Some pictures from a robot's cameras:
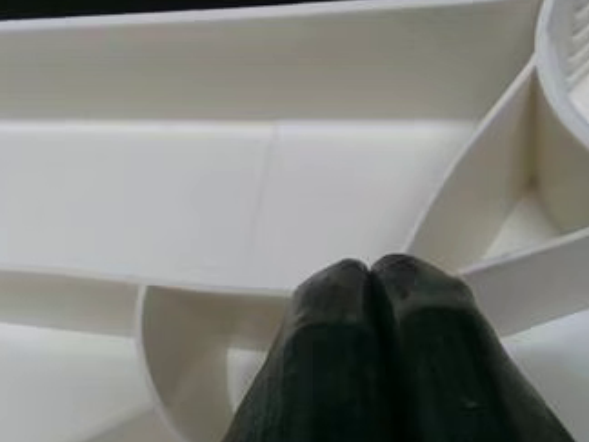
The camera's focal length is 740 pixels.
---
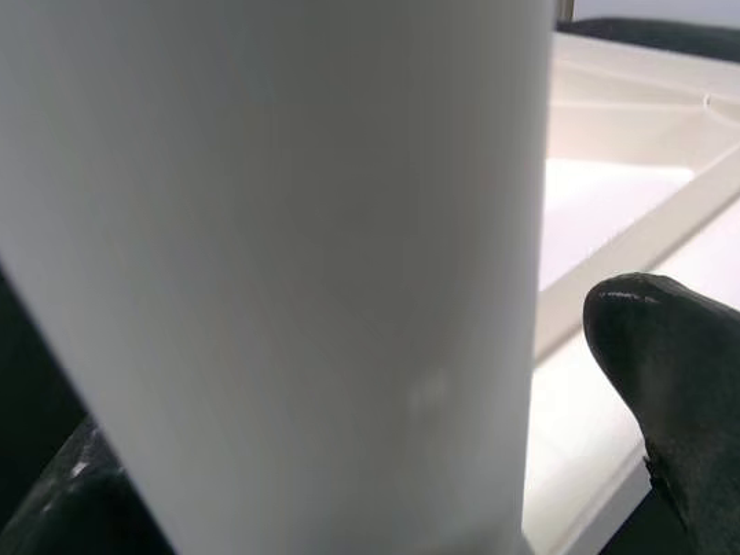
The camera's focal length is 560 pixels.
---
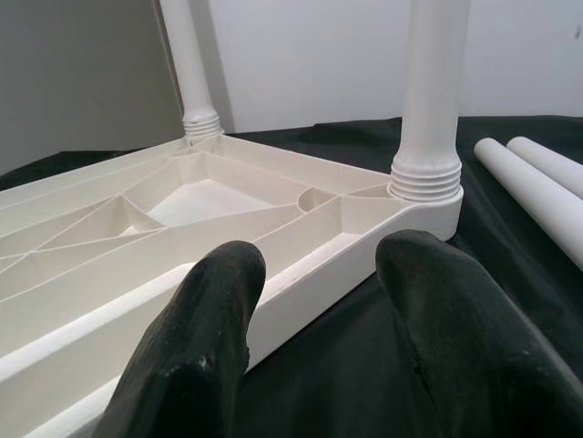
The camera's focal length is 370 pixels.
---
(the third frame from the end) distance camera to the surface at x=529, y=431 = 6.1 cm
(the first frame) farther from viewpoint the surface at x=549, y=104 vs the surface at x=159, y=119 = the surface at x=159, y=119
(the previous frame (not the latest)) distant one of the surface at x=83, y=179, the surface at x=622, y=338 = the surface at x=622, y=338
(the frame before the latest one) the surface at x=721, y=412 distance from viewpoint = 6.6 cm
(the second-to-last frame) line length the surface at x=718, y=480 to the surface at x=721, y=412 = 0.8 cm
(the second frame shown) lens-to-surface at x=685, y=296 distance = 7.5 cm
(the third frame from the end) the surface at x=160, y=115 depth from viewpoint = 15.8 cm
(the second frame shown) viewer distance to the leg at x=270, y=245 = 4.9 cm
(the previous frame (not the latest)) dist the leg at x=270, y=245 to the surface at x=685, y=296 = 5.9 cm
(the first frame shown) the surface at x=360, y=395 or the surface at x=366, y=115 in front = the surface at x=360, y=395
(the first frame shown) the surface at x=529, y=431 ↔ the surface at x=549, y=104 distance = 6.0 cm
